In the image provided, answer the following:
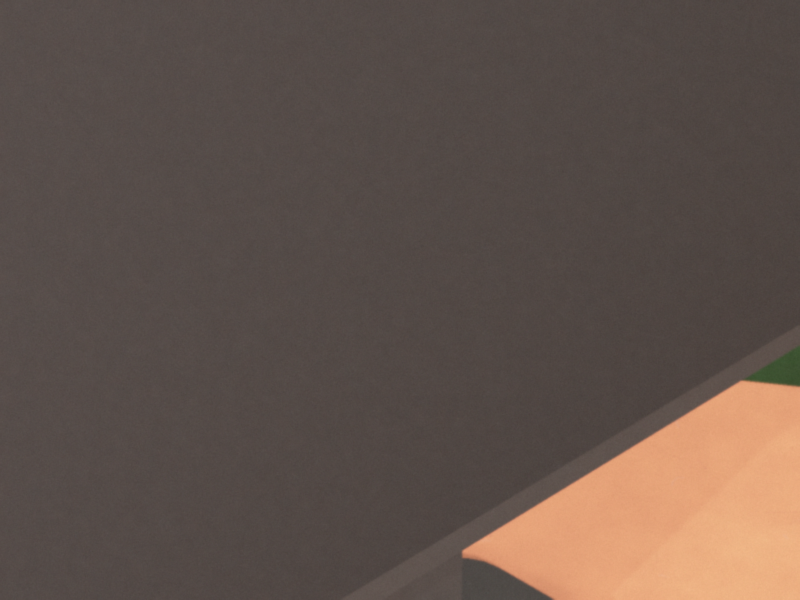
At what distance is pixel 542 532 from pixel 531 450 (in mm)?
176

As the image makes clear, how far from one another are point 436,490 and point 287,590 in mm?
69

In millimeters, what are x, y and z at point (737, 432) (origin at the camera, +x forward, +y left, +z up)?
(1012, -156, -61)

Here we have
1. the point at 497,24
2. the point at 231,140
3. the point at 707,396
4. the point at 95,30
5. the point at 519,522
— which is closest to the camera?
the point at 95,30

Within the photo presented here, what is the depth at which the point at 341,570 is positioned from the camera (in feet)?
2.358

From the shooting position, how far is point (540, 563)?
36.37 inches

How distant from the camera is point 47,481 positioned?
23.86 inches

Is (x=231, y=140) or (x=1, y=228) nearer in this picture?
(x=1, y=228)

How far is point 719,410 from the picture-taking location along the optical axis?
3.373 feet

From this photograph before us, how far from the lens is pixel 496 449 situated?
75.8cm

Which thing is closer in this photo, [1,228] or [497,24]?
[1,228]

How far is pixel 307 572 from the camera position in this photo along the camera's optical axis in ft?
2.316

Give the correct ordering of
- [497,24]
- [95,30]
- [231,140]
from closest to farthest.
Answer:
1. [95,30]
2. [231,140]
3. [497,24]

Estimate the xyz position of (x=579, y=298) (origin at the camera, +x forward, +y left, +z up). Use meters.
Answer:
(0.762, -0.062, 0.001)

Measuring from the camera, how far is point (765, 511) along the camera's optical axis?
0.957 metres

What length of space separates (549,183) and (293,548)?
14.7cm

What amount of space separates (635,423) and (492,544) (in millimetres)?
139

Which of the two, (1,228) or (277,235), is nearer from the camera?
(1,228)

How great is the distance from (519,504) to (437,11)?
20.7 centimetres

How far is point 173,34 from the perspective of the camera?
580mm

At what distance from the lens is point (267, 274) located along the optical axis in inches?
25.23

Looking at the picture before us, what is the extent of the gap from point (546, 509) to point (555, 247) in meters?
0.244

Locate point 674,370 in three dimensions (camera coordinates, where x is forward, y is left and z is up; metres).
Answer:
(0.824, -0.103, -0.027)
